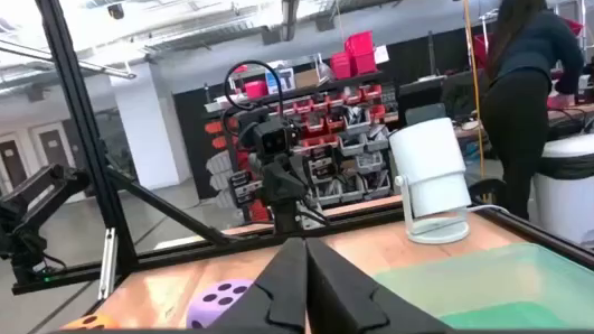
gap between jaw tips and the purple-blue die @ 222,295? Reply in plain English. The gap is 33 cm.
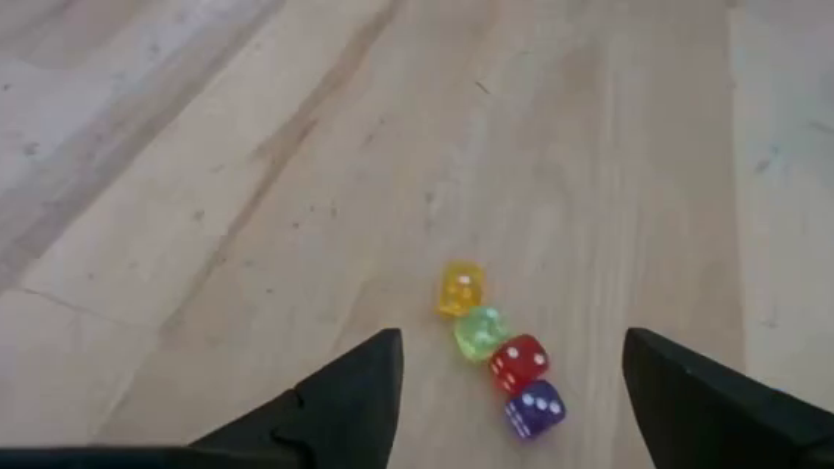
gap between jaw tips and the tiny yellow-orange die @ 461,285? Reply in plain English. The gap is 5 cm.
